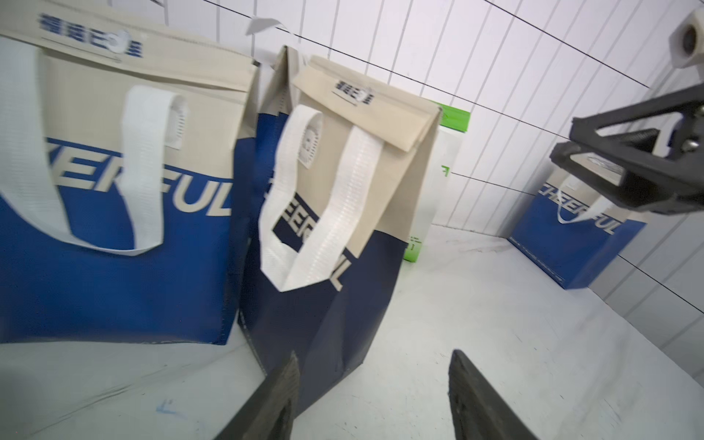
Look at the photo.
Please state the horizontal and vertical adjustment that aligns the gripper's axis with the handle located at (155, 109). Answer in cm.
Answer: 12.8 left, 7.8 up
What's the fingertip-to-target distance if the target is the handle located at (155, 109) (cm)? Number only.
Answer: 18.0
